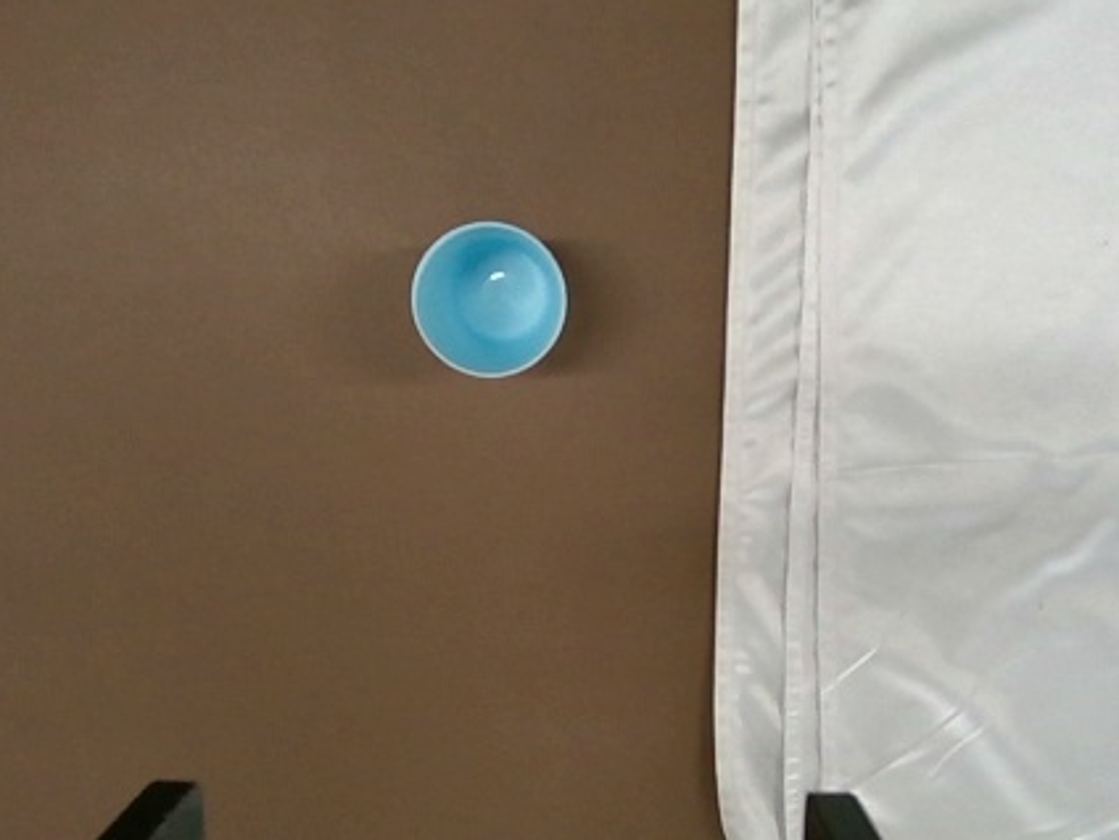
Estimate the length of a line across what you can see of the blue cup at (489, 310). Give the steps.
Real span ≈ 8.0 cm
Endpoints: (489, 223), (489, 376)
Span in the image = 376 - 223 = 153 px
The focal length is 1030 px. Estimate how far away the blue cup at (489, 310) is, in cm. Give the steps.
Depth = focal length · real span / span in the image = 1030 · 8.0 / 153 = 53.9 cm
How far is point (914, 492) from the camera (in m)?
0.599
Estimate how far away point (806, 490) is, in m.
0.600
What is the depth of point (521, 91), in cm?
56.6
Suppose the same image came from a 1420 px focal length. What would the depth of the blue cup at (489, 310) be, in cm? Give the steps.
Depth = focal length · real span / span in the image = 1420 · 8.0 / 153 = 74.2 cm
